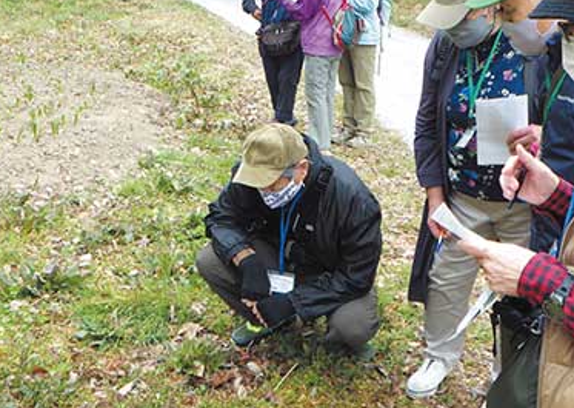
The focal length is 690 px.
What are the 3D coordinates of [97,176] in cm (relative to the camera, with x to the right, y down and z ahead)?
(-155, -23, 581)

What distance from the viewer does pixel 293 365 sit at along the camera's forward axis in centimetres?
352

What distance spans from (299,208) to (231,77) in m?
5.99

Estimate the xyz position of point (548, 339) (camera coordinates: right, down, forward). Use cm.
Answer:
(63, 32, 166)

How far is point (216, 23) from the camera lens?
12.9 meters

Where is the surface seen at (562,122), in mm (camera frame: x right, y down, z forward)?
(1002, -295, 2455)

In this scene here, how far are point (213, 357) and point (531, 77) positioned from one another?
6.75 ft

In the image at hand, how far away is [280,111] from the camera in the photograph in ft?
21.1

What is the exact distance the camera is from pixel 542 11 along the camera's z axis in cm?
154

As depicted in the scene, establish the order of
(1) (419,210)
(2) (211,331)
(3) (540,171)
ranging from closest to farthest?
(3) (540,171), (2) (211,331), (1) (419,210)

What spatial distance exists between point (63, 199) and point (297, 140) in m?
2.95

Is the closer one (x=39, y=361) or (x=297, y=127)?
(x=39, y=361)

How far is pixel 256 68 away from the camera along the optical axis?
9672mm

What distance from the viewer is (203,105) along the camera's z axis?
25.5 ft

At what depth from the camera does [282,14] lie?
597 cm

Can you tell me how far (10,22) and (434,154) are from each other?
37.0ft

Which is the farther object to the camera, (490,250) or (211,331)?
(211,331)

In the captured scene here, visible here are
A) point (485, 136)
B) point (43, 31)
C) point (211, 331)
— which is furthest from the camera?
point (43, 31)

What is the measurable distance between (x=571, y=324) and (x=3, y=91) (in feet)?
24.3

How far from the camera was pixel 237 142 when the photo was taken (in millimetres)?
6820

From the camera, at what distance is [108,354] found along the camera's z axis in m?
3.72

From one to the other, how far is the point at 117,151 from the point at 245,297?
344 cm
